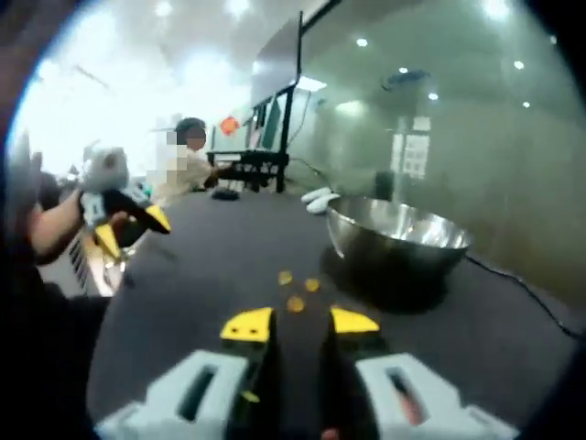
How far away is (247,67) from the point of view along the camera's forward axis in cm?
256.1

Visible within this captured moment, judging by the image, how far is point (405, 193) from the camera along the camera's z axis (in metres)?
0.600

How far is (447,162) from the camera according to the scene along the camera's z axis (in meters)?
0.426

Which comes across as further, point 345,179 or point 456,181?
point 345,179

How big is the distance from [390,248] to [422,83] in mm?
652

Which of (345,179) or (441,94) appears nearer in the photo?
(441,94)

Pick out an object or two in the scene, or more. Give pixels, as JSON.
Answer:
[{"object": "steel bowl", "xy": [398, 238]}]

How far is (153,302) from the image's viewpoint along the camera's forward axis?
14.0 cm

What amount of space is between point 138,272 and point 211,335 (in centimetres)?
14.1

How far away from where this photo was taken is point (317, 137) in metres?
1.104

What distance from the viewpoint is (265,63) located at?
0.748m

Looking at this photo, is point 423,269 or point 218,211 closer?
point 423,269

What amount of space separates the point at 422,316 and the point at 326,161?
0.980 meters

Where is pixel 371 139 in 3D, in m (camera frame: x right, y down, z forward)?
(0.294, -0.341, 0.714)

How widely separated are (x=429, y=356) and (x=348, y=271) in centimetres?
16.2

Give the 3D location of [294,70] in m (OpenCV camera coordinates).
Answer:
(-0.022, -0.538, 0.529)

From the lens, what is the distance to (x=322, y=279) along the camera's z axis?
235 mm

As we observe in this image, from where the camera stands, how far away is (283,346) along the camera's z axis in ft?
0.432
